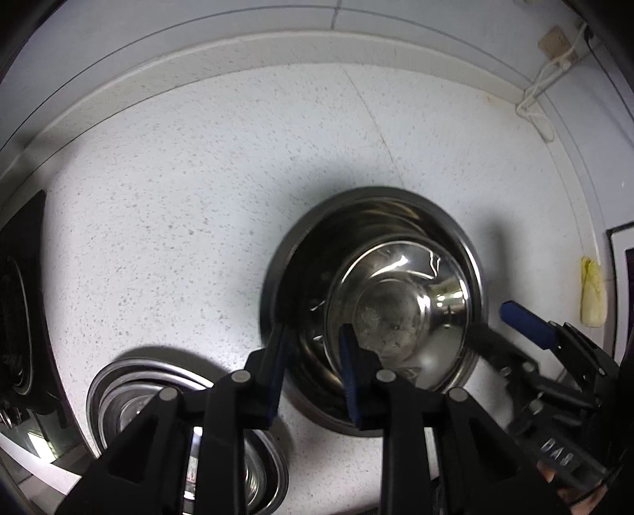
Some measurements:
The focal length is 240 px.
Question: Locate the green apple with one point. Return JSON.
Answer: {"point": null}

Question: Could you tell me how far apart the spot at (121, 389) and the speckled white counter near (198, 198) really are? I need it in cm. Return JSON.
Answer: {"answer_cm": 17.4}

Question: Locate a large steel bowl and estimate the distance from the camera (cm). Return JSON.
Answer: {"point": [301, 277], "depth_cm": 15.1}

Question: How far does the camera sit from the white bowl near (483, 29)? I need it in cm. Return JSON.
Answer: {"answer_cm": null}

